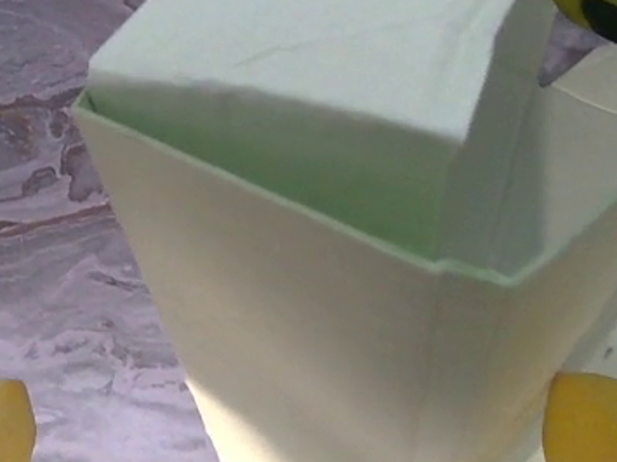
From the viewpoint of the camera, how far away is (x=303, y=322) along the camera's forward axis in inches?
3.06

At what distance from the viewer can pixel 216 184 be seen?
0.222ft

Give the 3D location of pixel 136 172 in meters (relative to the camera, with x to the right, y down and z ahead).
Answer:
(-0.019, -0.006, 0.073)

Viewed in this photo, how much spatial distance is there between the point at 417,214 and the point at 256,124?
0.017 meters

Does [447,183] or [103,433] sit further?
[103,433]

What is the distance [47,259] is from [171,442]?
5.3 cm

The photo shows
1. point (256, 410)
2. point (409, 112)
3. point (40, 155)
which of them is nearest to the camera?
point (409, 112)

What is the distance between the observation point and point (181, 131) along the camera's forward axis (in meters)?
0.068

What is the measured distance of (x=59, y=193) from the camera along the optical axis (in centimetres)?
17.2

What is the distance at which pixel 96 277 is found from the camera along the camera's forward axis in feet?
0.529

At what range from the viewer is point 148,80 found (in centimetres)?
6.6

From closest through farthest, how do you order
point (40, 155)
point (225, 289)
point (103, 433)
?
point (225, 289)
point (103, 433)
point (40, 155)

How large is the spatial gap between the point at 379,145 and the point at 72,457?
10.9 centimetres

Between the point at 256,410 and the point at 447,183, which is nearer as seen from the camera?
the point at 447,183

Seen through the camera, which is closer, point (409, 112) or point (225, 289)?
point (409, 112)

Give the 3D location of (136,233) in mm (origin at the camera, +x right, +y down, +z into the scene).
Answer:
(-21, 0, 84)

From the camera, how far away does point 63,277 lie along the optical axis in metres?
0.160

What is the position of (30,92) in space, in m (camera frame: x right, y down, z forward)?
(-0.080, -0.039, 0.189)

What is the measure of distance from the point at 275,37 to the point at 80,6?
0.553ft

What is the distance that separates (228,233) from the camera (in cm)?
7.3

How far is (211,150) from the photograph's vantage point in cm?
6.8

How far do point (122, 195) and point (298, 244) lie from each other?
0.024 m

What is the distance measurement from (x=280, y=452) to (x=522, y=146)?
123 millimetres
